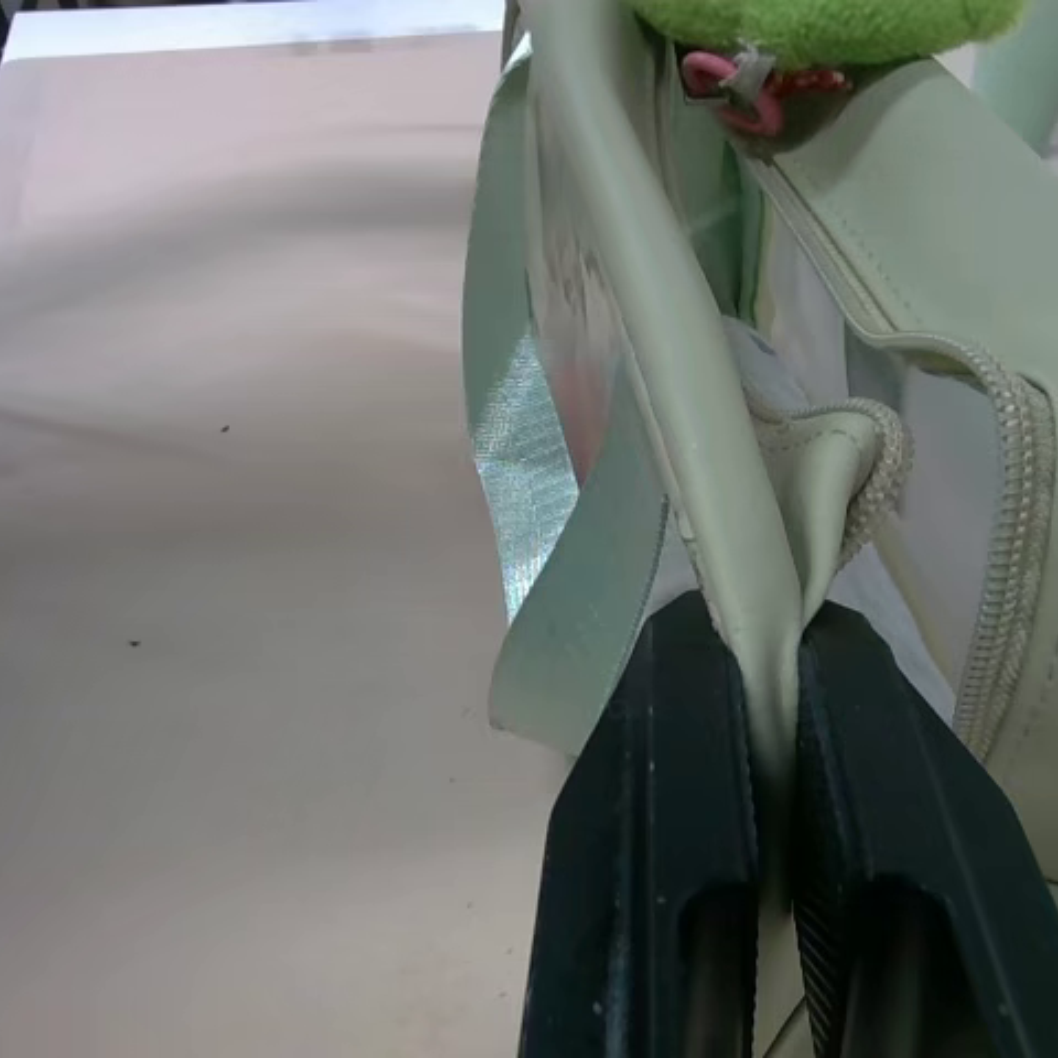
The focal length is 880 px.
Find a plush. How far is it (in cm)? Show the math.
Position in the image: (887, 42)
Edges: (666, 35), (995, 35)
Size in the image = 995 − 666 = 329 px
Actual size ≈ 5.4 cm
Distance = focal length × actual size / size in the image = 880 × 5.4 / 329 = 14.4 cm
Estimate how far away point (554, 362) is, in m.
0.202
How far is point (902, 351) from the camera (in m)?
0.103
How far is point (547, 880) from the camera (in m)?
0.061
